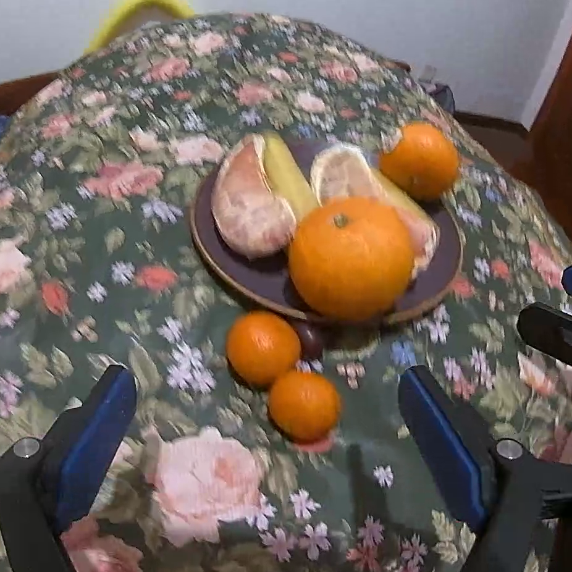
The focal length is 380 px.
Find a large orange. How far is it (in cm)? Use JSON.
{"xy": [351, 253], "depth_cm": 17.3}
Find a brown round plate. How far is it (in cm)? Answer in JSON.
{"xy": [261, 278], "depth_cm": 22.5}
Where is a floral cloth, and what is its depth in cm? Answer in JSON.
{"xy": [227, 546], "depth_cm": 12.6}
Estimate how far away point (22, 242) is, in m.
0.213
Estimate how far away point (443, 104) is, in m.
1.359
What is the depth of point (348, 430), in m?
0.173
